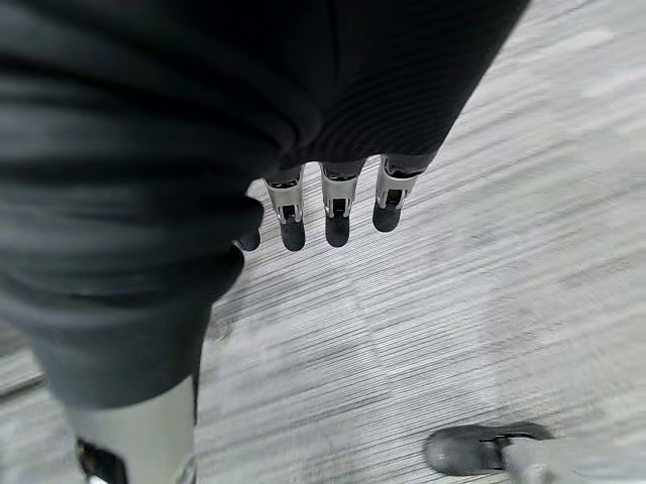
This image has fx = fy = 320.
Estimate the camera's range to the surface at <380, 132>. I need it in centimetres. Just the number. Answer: 8.2
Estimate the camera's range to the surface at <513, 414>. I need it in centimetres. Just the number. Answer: 52.3
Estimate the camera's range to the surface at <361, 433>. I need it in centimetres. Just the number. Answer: 58.2
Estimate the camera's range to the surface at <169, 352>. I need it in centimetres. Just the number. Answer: 6.5
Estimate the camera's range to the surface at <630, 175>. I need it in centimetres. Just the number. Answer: 52.5
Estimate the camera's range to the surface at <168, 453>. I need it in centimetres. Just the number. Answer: 7.5
